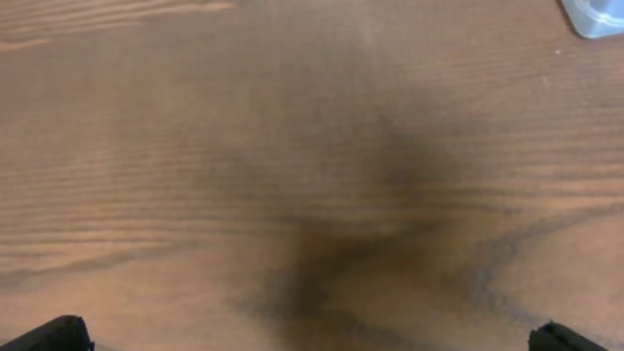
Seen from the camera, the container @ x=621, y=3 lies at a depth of 243 millimetres.
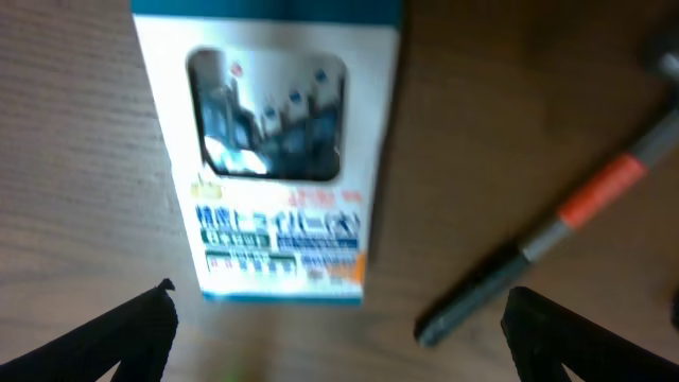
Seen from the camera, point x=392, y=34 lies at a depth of 102 millimetres.
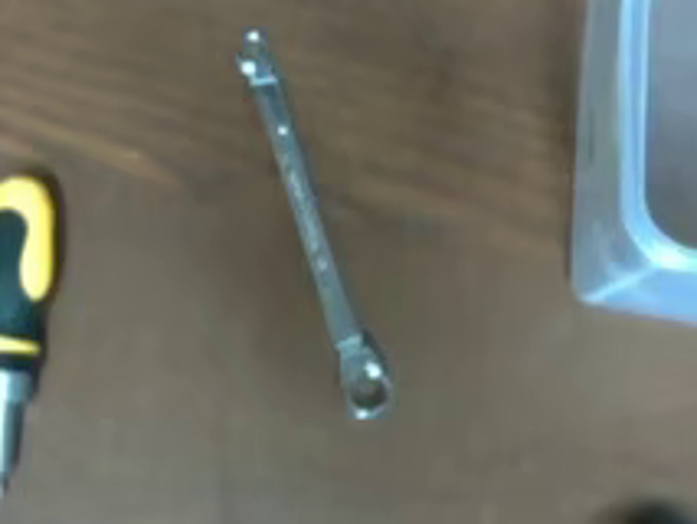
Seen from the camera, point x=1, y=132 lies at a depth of 424 millimetres.
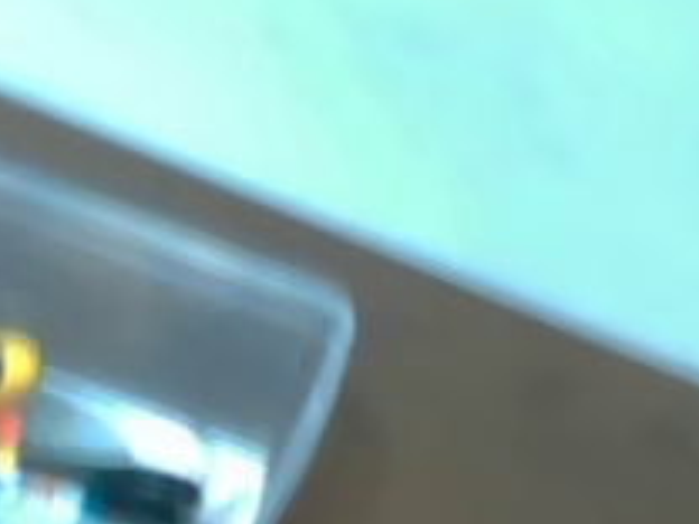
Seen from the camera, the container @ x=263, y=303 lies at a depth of 496 millimetres.
